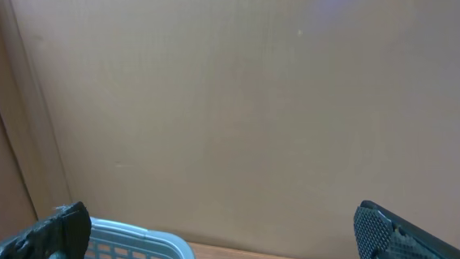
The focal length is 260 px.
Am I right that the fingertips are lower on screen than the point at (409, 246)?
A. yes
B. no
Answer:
B. no
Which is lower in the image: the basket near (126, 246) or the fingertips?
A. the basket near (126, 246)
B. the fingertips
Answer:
A. the basket near (126, 246)
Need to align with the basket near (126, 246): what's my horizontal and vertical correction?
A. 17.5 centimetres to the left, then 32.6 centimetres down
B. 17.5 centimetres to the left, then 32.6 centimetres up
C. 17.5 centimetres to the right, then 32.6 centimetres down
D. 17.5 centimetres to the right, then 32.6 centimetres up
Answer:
A. 17.5 centimetres to the left, then 32.6 centimetres down
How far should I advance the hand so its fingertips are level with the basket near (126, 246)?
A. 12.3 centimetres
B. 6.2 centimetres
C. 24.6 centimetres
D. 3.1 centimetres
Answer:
C. 24.6 centimetres
